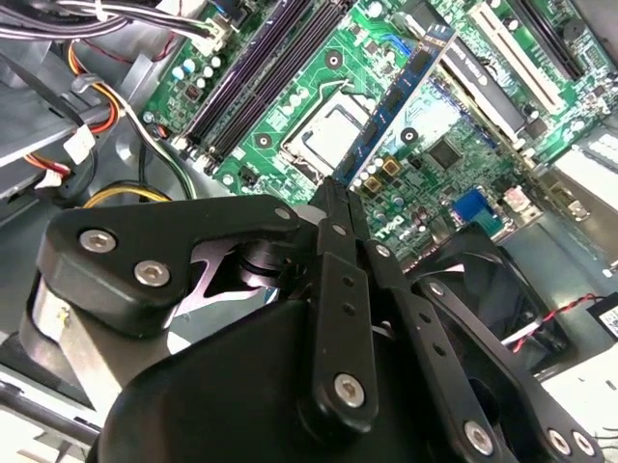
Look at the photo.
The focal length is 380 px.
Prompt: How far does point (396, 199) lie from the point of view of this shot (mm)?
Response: 293 millimeters

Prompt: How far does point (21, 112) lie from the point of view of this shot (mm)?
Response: 198 millimeters

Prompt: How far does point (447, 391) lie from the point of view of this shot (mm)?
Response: 72 millimeters

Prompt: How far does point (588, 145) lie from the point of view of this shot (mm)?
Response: 260 millimeters

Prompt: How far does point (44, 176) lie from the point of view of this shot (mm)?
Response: 243 millimeters

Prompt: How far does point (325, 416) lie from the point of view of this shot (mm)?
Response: 58 millimeters

